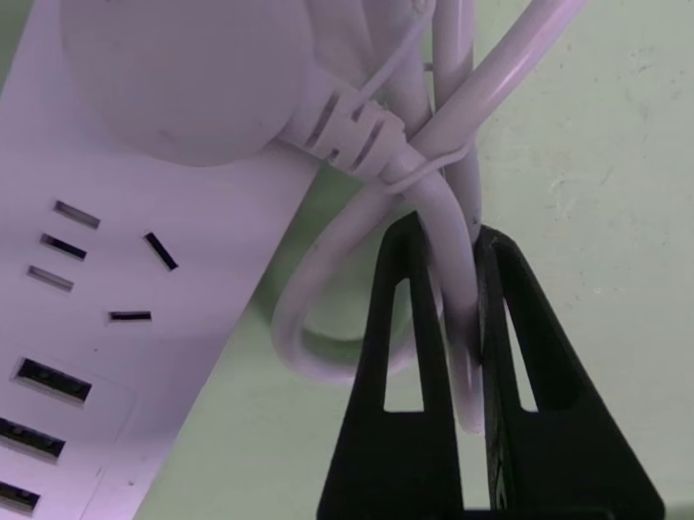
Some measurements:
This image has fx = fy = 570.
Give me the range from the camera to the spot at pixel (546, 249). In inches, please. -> 5.7 in
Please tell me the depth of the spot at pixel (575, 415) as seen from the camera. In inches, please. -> 3.8 in
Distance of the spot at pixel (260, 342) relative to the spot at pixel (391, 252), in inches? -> 1.6 in
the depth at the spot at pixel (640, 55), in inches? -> 5.1 in
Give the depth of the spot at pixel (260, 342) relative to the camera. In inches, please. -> 5.8 in
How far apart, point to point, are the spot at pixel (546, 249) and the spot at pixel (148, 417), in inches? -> 4.1 in
